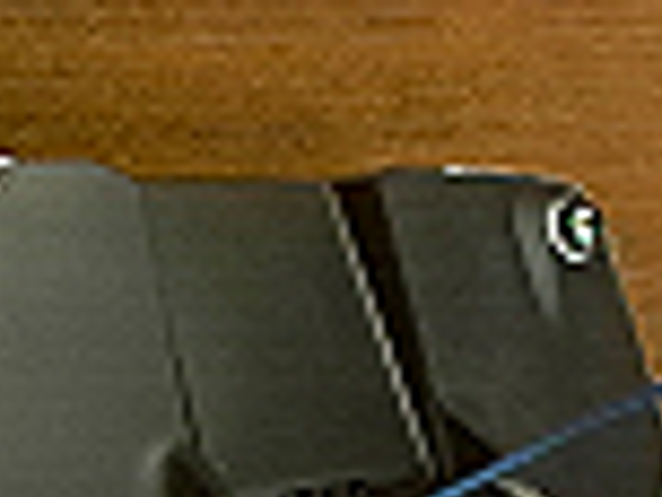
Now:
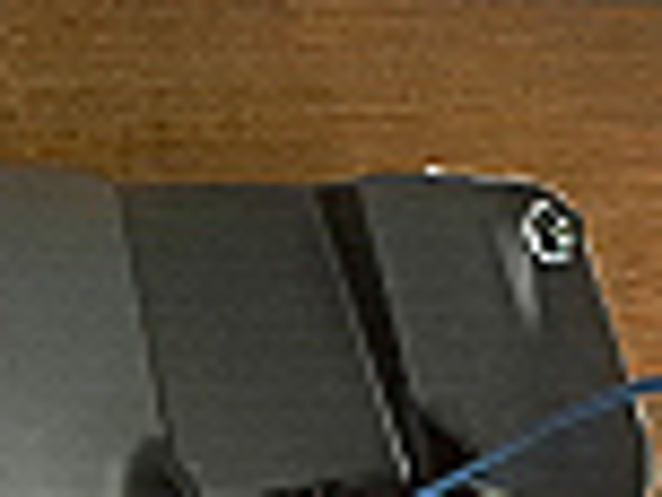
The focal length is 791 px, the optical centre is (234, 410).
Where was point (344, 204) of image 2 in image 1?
[361, 197]
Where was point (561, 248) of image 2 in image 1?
[584, 246]
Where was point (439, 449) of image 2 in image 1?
[464, 447]
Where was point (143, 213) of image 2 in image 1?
[164, 210]
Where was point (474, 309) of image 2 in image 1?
[495, 304]
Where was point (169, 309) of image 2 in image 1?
[192, 306]
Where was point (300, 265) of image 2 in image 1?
[321, 262]
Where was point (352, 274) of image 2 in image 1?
[373, 270]
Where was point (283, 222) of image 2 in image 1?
[303, 218]
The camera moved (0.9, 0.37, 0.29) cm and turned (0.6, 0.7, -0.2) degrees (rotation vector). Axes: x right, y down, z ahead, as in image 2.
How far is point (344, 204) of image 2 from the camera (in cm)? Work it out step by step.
In image 1: (361, 197)
Lens distortion: small
Without the rotation = (361, 197) rotated by (-0.6, -0.7, 0.2) degrees = (351, 207)
Parallax in x = 351 - 344 = 7 px, too small to triangulate
Estimated depth ≈ 60.9 cm
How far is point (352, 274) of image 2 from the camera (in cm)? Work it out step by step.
In image 1: (373, 270)
Lens distortion: small
Without the rotation = (373, 270) rotated by (-0.6, -0.7, 0.2) degrees = (363, 279)
Parallax in x = 363 - 352 = 11 px
Pixels from centre = 363 - 234 = 129 px
Depth = (focal length × move right - pixels from centre × move ahead) / parallax = (791 × 0.9 - 129 × 0.29) / 11 = (711.9 - 37.41) / 11 = 674.49 / 11 = 61.3 cm
